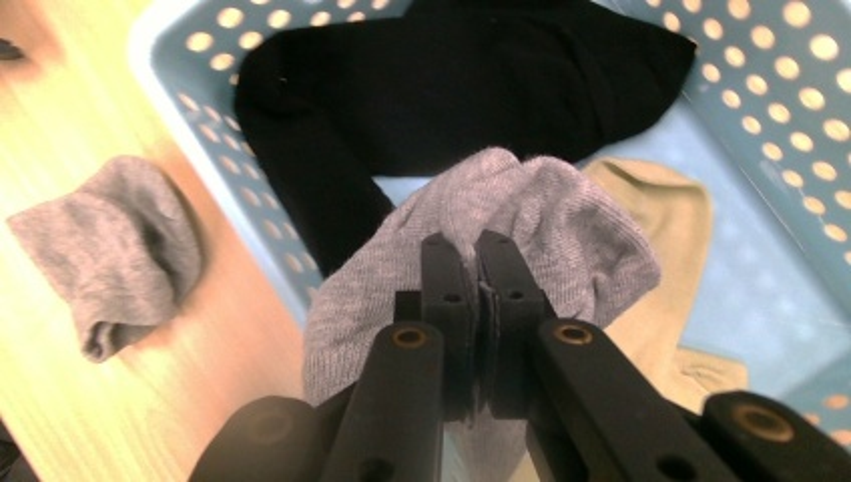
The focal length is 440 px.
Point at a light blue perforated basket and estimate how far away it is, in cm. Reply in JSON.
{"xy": [751, 135], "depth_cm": 20.0}
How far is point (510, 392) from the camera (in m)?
0.080
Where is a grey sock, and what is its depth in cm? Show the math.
Pixel: (107, 239)
Opposite edges: (57, 288), (186, 213)
Span in pixels = sqrt((186 - 57)^2 + (288 - 213)^2) = 149 px
Actual span: about 7.2 cm
Distance from the camera = focal length * actual span / span in pixels = 440 * 7.2 / 149 = 21.3 cm
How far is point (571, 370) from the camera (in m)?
0.061
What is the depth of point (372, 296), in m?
0.120
